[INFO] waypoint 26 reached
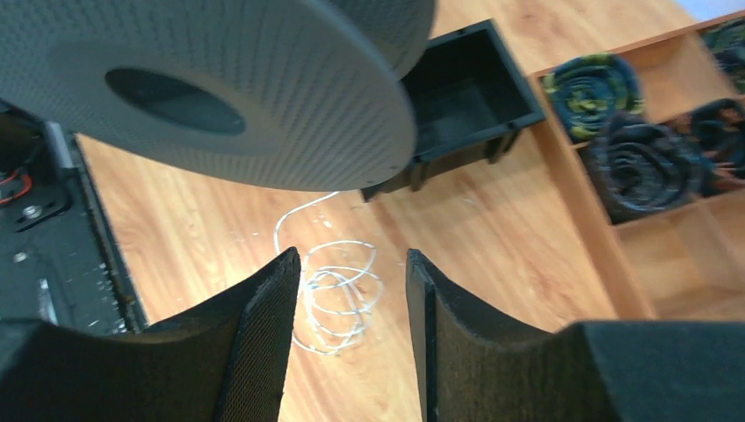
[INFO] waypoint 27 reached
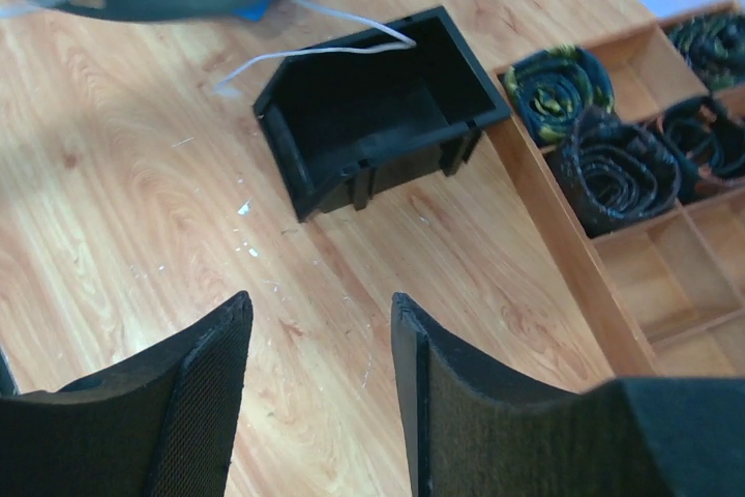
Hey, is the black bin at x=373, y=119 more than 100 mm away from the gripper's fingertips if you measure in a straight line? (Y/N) Y
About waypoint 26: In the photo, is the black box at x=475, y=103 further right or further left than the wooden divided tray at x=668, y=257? left
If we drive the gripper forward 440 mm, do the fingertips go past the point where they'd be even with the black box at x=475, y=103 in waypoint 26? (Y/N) Y
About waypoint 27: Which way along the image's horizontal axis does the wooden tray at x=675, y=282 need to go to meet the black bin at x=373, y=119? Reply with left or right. left
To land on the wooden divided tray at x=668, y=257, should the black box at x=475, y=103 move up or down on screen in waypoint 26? down
